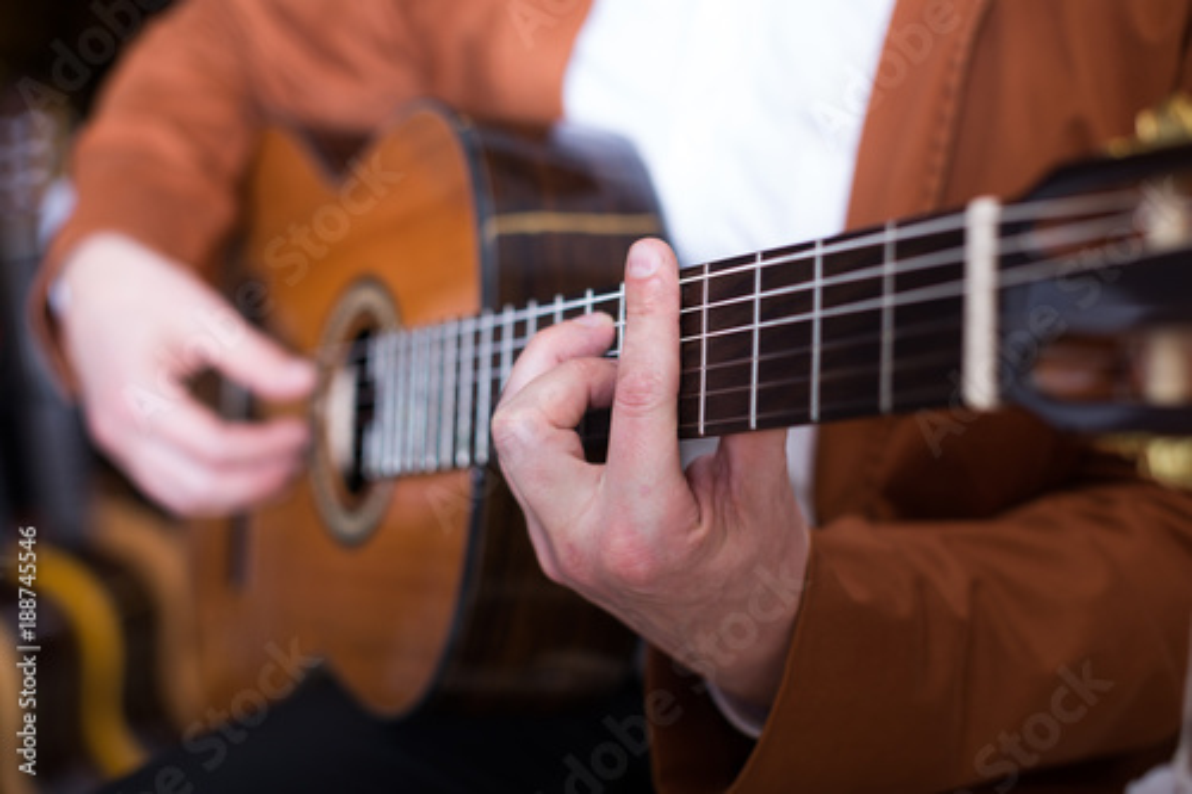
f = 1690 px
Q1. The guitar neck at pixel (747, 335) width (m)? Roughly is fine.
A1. Maybe 0.05 m.

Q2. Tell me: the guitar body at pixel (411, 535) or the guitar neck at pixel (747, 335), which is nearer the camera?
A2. The guitar neck, I think.

